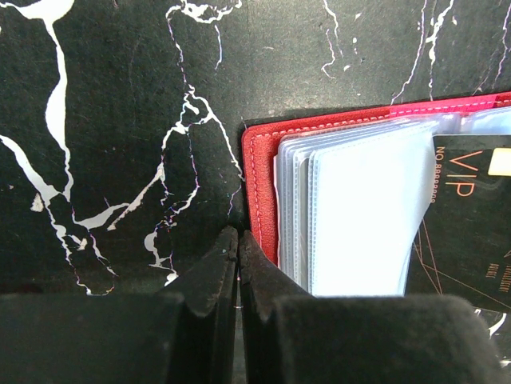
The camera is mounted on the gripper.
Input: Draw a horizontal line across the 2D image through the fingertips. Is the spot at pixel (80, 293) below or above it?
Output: Below
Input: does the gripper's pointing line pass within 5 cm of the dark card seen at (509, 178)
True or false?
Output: False
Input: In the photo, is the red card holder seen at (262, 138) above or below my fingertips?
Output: Above
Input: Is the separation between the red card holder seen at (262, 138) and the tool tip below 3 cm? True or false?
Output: False
